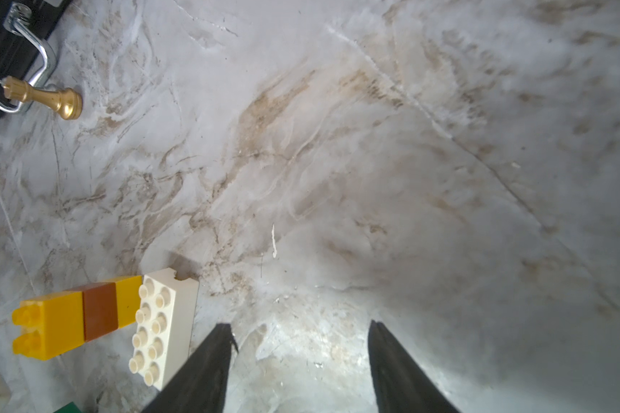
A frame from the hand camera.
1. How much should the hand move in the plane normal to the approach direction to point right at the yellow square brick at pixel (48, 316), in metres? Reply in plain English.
The alignment correction needed for the yellow square brick at pixel (48, 316) in gripper coordinates is 0.153 m to the left and 0.037 m down.
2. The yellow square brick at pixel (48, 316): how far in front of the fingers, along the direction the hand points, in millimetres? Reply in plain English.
Only counting the approach direction, the yellow square brick at pixel (48, 316) is forward of the fingertip plane by 36 mm.
